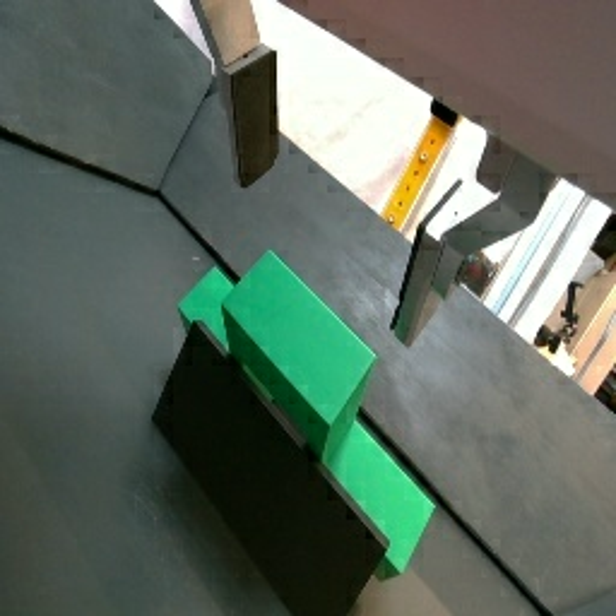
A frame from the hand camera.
[INFO] the surface at (107,407) to the surface at (472,480) dist: 337 millimetres.
[INFO] the surface at (439,381) camera range: 415 millimetres.
[INFO] the surface at (518,415) to the surface at (107,407) depth separation: 221 millimetres.
[INFO] the surface at (482,427) distance to camera: 397 millimetres.
[INFO] nearer item, the surface at (323,256) vs the surface at (472,480): The surface at (472,480).
[INFO] camera depth of the surface at (446,475): 371 millimetres.
